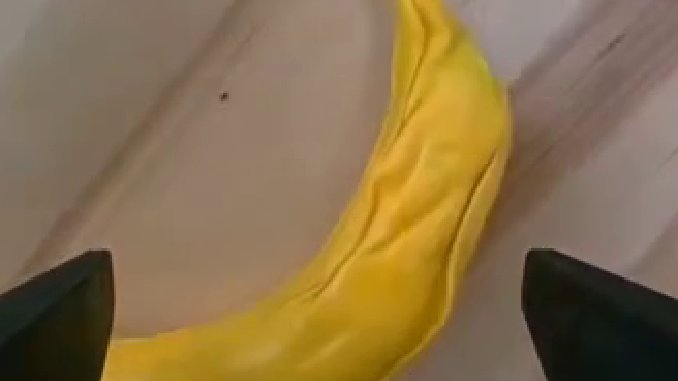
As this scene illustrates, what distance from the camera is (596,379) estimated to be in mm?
94

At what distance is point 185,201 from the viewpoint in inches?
5.51

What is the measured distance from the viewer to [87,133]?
13.6 centimetres

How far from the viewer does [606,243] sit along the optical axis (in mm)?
147

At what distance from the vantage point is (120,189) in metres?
0.138

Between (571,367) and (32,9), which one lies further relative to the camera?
(32,9)

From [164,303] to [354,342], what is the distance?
4.7 centimetres

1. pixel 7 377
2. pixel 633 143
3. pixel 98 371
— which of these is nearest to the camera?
pixel 7 377

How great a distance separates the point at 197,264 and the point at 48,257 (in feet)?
0.107

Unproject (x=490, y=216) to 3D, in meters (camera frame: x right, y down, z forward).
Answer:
(0.031, 0.005, 0.145)

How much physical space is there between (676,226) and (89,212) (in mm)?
123

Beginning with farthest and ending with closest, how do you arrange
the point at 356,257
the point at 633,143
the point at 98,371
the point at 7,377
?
1. the point at 633,143
2. the point at 356,257
3. the point at 98,371
4. the point at 7,377

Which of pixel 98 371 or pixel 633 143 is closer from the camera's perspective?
pixel 98 371

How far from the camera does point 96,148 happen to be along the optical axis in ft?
0.448

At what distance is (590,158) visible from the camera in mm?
144

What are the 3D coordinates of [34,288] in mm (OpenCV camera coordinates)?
(-41, 13, 85)

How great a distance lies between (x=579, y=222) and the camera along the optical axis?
0.146m

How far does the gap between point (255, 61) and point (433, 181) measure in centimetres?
4.6

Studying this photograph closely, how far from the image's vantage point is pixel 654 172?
0.146 metres

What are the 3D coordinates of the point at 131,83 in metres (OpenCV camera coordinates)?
(-0.044, -0.022, 0.135)

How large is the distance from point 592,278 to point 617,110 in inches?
2.23
